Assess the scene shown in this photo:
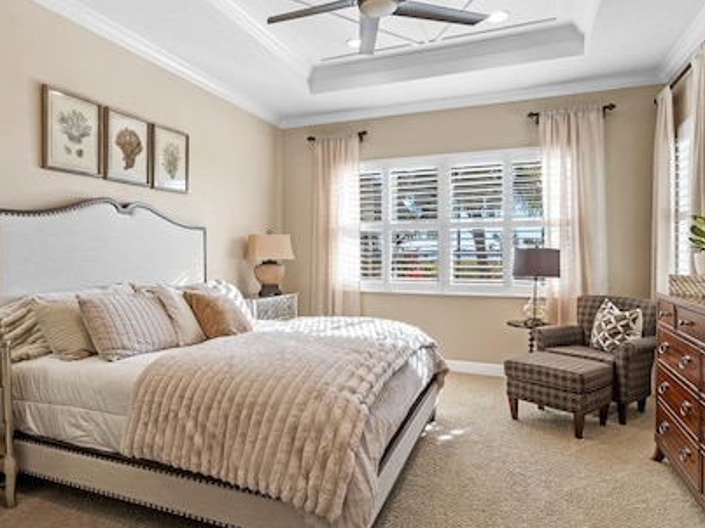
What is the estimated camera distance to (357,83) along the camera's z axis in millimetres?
4878

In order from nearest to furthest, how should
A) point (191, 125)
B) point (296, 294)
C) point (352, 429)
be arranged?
point (352, 429)
point (191, 125)
point (296, 294)

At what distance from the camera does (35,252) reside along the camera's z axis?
9.48ft

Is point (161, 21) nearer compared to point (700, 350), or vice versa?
point (700, 350)

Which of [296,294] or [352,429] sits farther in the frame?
[296,294]

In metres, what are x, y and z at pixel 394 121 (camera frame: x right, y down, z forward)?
(0.45, -1.60, 5.56)

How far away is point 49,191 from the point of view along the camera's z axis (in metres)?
3.10

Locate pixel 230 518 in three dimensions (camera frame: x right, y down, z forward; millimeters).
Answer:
(-517, 1065, 1983)

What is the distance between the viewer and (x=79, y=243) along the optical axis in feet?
10.5

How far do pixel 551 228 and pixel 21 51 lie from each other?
180 inches

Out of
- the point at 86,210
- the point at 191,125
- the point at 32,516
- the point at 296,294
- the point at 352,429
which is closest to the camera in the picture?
the point at 352,429

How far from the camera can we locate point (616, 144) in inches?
191

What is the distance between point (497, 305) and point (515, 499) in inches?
112

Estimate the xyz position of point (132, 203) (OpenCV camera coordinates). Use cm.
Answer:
(-175, -47, 372)

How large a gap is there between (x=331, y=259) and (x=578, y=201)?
259cm

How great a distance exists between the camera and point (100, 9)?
328 cm

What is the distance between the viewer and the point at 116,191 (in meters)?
3.64

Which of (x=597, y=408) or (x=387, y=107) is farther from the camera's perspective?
(x=387, y=107)

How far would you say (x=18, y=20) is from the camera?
9.43ft

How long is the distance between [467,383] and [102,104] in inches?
158

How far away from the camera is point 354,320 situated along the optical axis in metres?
3.55

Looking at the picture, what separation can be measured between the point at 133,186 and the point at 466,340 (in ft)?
11.9

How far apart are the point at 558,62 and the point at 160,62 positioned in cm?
340
